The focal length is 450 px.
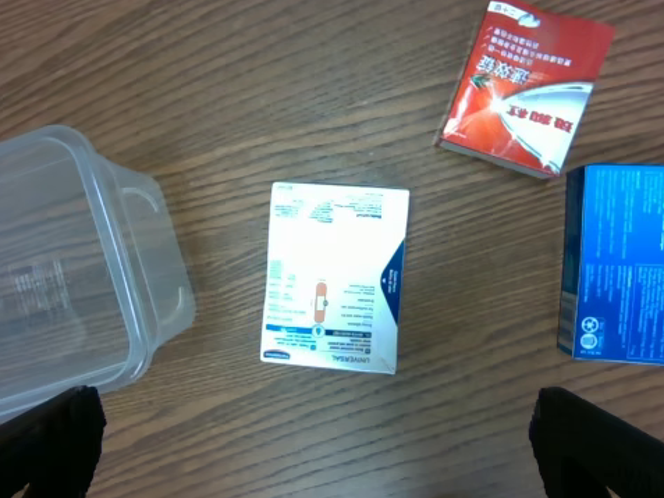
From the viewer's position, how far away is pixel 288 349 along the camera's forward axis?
267 millimetres

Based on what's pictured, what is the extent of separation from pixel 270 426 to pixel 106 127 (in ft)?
0.788

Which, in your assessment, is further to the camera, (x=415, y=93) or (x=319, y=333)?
(x=415, y=93)

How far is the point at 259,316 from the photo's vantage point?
307mm

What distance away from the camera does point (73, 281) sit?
0.317 metres

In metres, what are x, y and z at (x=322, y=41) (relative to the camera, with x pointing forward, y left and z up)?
(0.299, 0.007, 0.138)

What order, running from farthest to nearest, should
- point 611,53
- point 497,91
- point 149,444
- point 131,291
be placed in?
point 149,444 > point 611,53 > point 497,91 > point 131,291

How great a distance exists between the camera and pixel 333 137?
0.300m

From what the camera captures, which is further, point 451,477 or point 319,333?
point 451,477

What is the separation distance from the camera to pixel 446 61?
0.960ft

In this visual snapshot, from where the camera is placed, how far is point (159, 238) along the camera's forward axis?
0.923 feet

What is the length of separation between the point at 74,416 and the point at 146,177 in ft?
0.776

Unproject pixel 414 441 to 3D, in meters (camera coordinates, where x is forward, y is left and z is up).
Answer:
(0.300, -0.054, -0.127)

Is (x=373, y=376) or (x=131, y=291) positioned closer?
(x=131, y=291)

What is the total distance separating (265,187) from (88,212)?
0.131 meters

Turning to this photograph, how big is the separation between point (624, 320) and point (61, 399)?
0.280m

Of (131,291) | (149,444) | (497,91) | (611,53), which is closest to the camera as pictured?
(131,291)

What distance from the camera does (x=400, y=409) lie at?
11.83 inches

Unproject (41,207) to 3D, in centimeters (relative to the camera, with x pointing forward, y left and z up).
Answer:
(31.8, 21.3, 3.0)

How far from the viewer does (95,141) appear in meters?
0.314

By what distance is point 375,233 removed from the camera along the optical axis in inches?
10.36

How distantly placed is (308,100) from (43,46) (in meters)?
0.201

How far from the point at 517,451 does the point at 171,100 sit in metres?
0.328
